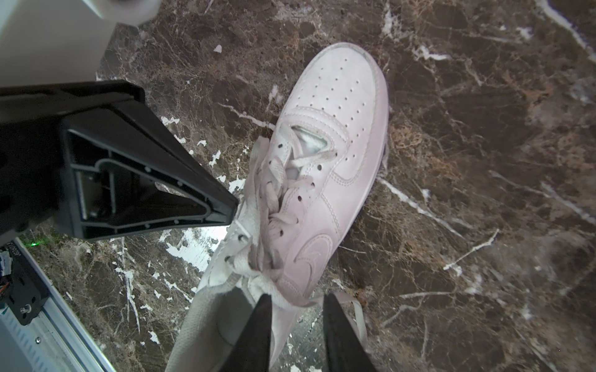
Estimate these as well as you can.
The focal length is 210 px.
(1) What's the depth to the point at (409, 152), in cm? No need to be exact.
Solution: About 20 centimeters.
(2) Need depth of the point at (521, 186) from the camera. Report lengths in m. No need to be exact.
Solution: Maybe 0.18 meters.
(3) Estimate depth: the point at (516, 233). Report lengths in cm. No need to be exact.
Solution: 18 centimeters or so.
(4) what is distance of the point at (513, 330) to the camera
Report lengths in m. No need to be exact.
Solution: It's roughly 0.18 meters from the lens.
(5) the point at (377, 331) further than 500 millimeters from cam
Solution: No.
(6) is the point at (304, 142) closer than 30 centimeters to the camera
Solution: Yes.
